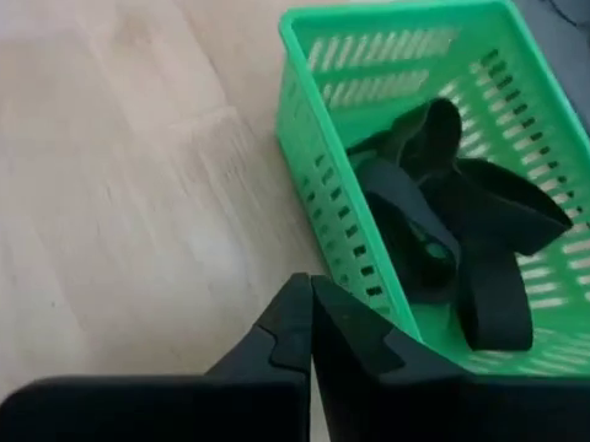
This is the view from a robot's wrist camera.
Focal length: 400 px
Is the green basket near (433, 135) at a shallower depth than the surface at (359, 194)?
no
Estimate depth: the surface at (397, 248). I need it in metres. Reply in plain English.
The surface at (397, 248) appears at a camera distance of 0.157m.
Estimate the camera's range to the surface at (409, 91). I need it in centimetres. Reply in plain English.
Relative to the camera, the surface at (409, 91) sits at a depth of 20.9cm.
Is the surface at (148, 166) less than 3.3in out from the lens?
no
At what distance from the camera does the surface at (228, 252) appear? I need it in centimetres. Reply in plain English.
The z-distance from the camera to the surface at (228, 252) is 16.0cm.
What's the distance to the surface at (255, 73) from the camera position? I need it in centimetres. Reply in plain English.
The range from the camera to the surface at (255, 73) is 19.0cm.
